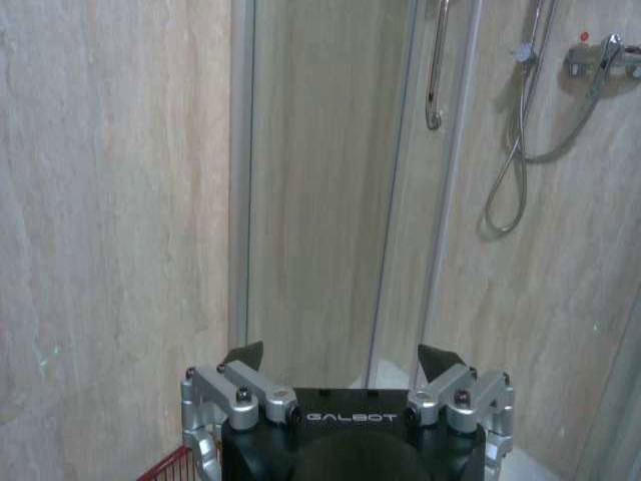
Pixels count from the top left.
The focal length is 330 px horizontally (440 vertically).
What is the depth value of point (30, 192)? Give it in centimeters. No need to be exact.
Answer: 45 centimeters
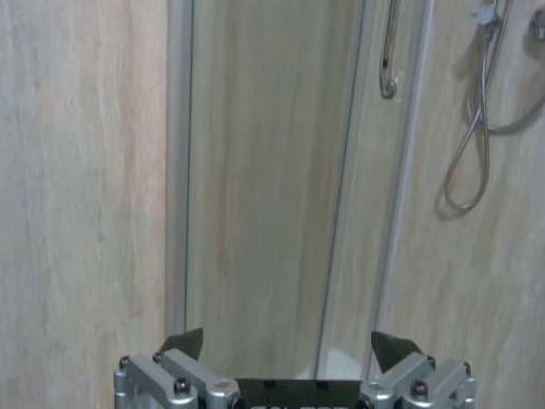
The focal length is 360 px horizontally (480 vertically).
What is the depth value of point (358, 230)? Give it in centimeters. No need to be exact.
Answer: 124 centimeters
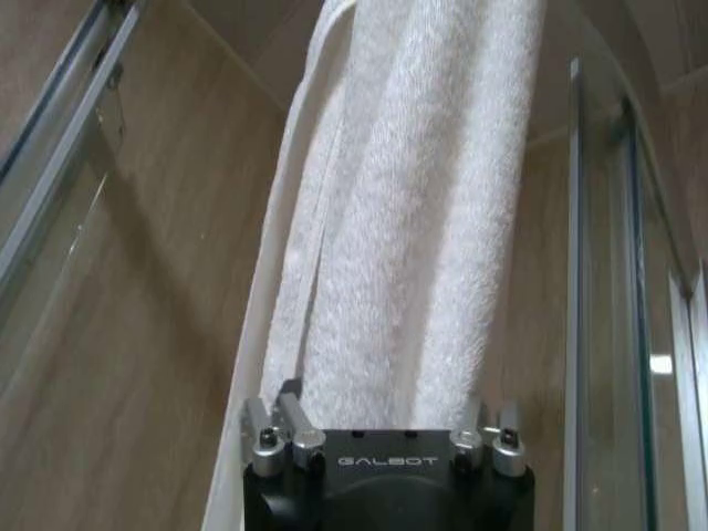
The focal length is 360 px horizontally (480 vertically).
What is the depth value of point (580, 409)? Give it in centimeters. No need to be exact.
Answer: 29 centimeters
